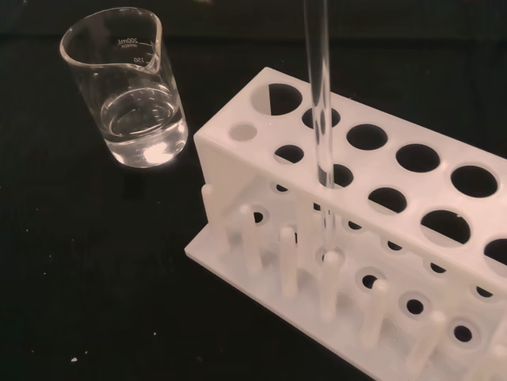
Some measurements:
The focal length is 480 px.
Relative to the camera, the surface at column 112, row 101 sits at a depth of 33 cm.
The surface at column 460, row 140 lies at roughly 37 cm from the camera.
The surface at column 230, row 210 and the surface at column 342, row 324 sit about 10 cm from each other.
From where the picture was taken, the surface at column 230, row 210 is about 33 cm away.
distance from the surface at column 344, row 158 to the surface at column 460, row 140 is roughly 16 cm
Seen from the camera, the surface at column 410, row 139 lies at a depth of 25 cm.
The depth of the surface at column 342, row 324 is 28 cm.
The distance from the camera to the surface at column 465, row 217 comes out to 22 cm.
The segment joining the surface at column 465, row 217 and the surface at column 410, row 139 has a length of 5 cm.
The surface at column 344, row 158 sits 25 cm from the camera.
